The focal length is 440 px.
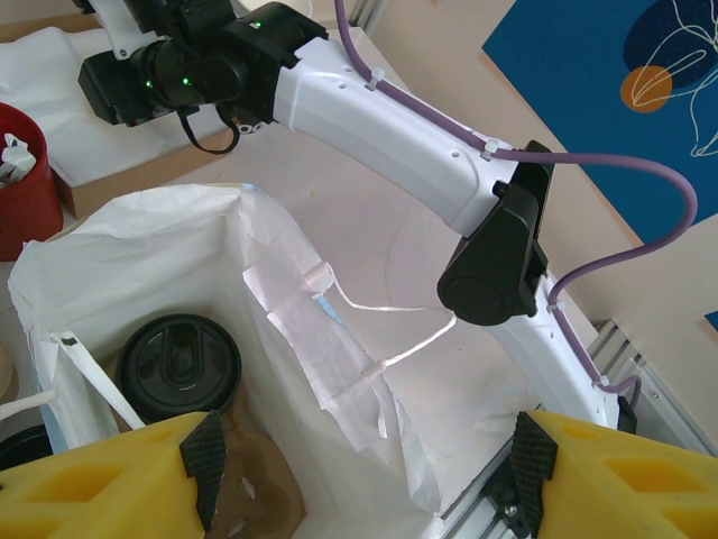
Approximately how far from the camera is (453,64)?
2.550 ft

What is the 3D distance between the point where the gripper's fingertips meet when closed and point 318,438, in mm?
236

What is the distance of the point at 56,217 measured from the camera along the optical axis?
1.414 ft

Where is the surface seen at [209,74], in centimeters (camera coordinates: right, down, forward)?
(-10.9, -14.0, 31.7)

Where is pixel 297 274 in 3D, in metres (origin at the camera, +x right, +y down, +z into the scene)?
(-0.036, 0.003, 0.256)

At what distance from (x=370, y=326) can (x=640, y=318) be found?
0.479m

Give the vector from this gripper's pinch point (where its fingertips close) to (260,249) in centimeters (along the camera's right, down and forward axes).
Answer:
(-6.2, -4.6, 17.6)

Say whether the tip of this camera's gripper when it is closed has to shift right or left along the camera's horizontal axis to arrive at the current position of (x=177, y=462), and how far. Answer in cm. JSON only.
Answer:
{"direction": "left", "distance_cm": 3.2}

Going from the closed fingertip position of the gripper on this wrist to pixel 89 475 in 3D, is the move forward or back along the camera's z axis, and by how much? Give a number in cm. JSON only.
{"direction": "back", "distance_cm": 2.2}

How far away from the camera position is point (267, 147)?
24.08 inches

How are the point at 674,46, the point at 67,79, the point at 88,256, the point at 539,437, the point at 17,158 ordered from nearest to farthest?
the point at 539,437, the point at 88,256, the point at 17,158, the point at 67,79, the point at 674,46

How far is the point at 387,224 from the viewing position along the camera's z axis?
64.0 centimetres

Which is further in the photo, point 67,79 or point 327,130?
point 67,79

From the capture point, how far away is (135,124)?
437mm

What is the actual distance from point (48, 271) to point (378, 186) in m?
0.498

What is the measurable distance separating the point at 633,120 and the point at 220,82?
57.6cm

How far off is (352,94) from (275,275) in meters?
0.135

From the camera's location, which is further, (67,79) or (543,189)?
(67,79)

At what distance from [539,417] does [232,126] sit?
38.4cm

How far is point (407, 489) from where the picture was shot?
0.227m

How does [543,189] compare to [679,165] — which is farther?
[679,165]

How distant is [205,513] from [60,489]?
0.095 feet

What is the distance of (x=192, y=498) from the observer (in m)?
0.079

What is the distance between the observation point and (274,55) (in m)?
0.294

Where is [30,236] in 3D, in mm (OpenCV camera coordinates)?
(-308, -30, 409)

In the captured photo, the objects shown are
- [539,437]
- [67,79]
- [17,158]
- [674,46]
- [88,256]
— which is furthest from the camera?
[674,46]

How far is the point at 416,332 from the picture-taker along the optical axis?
57.6 centimetres
